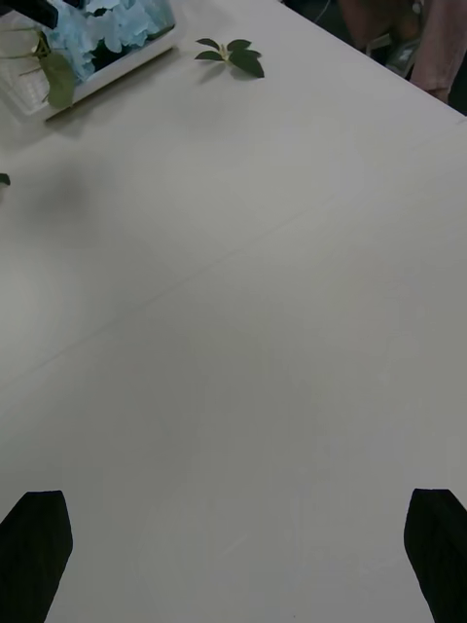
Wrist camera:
Estimate the real-world distance between the surface at column 94, row 136 and the surface at column 413, row 272. Reply in plain English.
The direct distance between the surface at column 94, row 136 and the surface at column 413, row 272 works out to 58.0 cm.
Could you tell me how far apart the surface at column 203, row 222 and the surface at column 398, row 286 really are? Reply in plain English.
distance from the surface at column 203, row 222 to the surface at column 398, row 286 is roughly 25.5 cm
Estimate how far from the lens the surface at column 114, row 125 is. Reply in plain English.
In this image, the depth of the surface at column 114, row 125 is roughly 67.5 cm.
how far away is the surface at column 432, row 285 from the camera in this shot
Reply in plain English.
The range from the camera to the surface at column 432, row 285 is 38.7 cm.
does the surface at column 413, row 272 sit further than 90 cm away from the lens
(yes/no)
no
Give me the depth of the surface at column 203, row 222. Reply in plain English.
The distance between the lens and the surface at column 203, row 222 is 50.9 cm.
Estimate how far from the lens the surface at column 398, row 286 is. Reply in plain English.
Along the camera's viewing axis, the surface at column 398, row 286 is 39.6 cm out.
From the surface at column 432, row 285, how far is the surface at column 114, row 125? Reply in plain English.
From the surface at column 432, row 285 to the surface at column 114, row 125 it is 58.8 cm.
